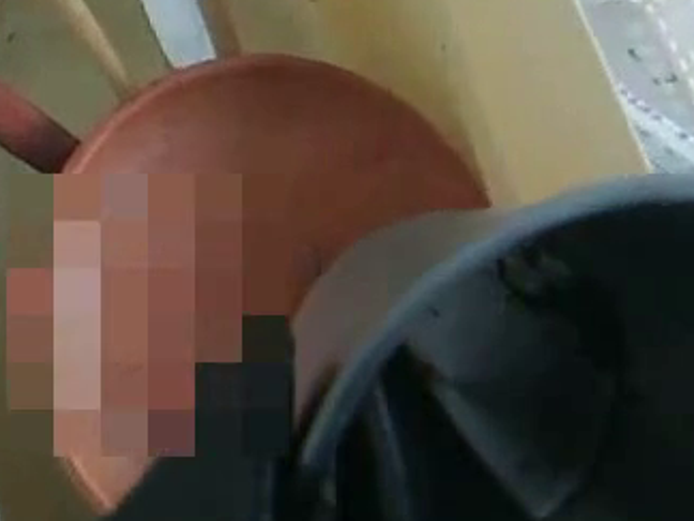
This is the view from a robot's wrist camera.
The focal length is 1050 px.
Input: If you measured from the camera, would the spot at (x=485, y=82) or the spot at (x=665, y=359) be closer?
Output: the spot at (x=665, y=359)
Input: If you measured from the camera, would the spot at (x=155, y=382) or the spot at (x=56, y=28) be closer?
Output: the spot at (x=155, y=382)
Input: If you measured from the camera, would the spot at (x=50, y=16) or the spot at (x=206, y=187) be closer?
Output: the spot at (x=206, y=187)
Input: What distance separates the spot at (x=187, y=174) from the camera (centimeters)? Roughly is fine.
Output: about 30cm
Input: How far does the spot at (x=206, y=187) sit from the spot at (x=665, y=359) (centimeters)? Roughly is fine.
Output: about 17cm
